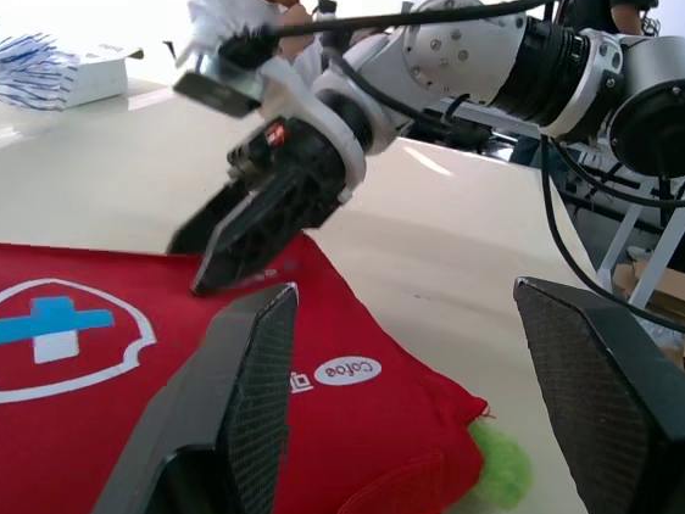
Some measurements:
Query: Point x=441, y=280 — depth?
Result: 377 mm.
Query: How far does the camera sit from point x=389, y=135?
Result: 286 mm.
Query: How much is the distance from point x=389, y=135 to point x=549, y=105?
Result: 94 mm.
Query: Identify whichever of point x=549, y=105 and point x=243, y=288 lies farther from the camera.
Result: Point x=549, y=105.
Query: What's the range from the camera to point x=35, y=50?
Result: 490 mm.
